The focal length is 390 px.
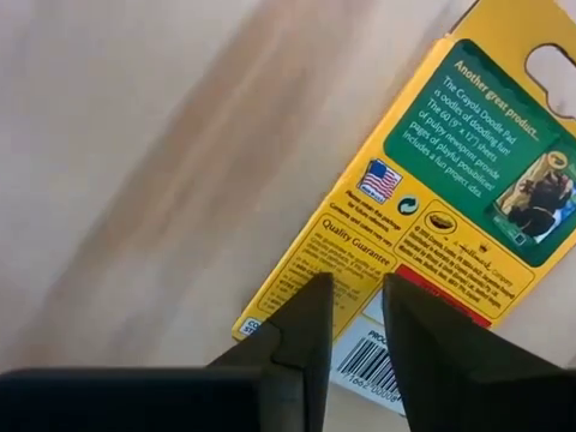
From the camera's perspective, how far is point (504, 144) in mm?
104

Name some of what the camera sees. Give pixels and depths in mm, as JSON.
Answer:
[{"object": "small yellow-and-green printed box", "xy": [462, 216], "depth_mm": 110}]

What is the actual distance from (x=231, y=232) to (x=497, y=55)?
0.095m

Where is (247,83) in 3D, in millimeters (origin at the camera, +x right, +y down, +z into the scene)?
(-12, -40, 118)

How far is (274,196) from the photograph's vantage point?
0.433 ft

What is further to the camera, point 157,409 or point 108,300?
point 108,300

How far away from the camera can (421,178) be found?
107mm

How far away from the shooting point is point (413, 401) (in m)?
0.078

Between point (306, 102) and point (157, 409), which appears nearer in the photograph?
point (157, 409)

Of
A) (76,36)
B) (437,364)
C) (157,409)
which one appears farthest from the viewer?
(76,36)

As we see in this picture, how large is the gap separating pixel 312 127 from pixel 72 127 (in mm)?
70

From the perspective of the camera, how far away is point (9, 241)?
12.5 cm

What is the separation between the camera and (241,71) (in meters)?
0.116

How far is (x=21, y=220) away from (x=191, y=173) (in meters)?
0.052

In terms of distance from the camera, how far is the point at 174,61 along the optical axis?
113 mm

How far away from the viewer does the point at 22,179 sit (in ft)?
0.391

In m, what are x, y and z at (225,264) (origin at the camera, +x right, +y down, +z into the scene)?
(-0.022, 0.017, 0.139)
